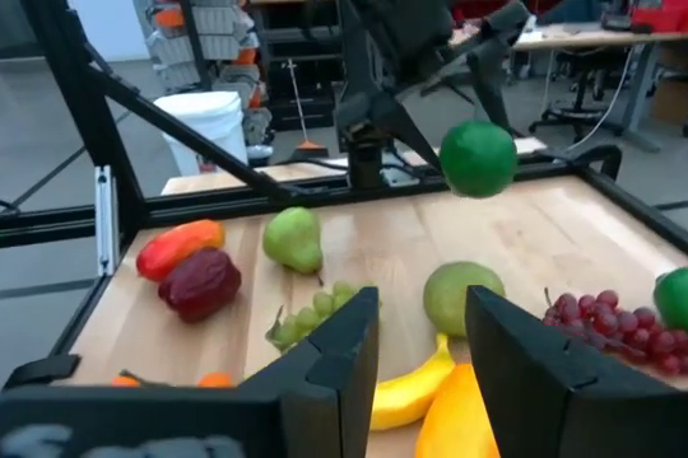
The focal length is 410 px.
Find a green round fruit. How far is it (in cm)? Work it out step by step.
Position in the image: (477, 152)
Edges: (440, 159), (516, 159)
Span in the image = 516 − 440 = 76 px
Physical span ≈ 6.2 cm
Depth = focal length × physical span / span in the image = 410 × 6.2 / 76 = 33.4 cm
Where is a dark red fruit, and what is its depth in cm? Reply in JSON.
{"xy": [607, 298], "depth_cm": 39.2}
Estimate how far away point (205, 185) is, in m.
0.726
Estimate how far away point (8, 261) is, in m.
2.067
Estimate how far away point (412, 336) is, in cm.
42.2
